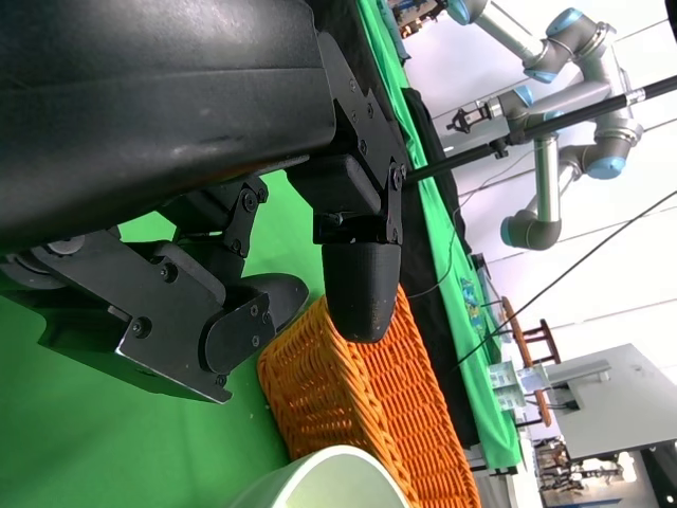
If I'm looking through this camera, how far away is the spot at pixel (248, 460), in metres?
0.259m

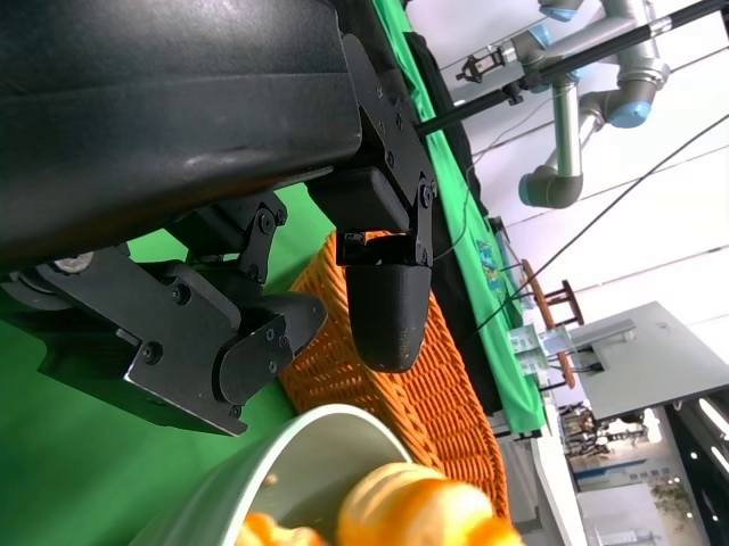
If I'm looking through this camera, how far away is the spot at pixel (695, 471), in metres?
4.577m

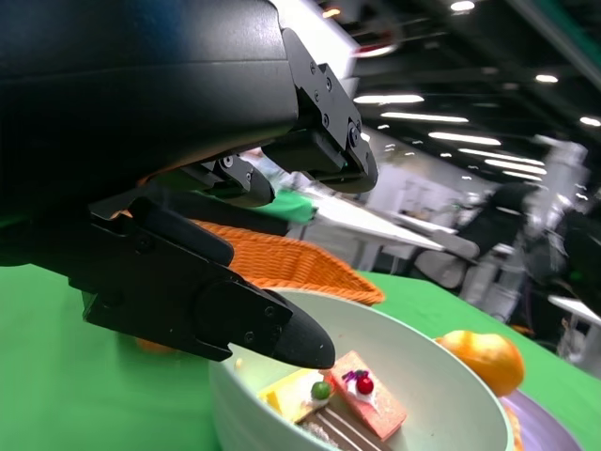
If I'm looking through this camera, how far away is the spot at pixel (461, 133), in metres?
5.618m

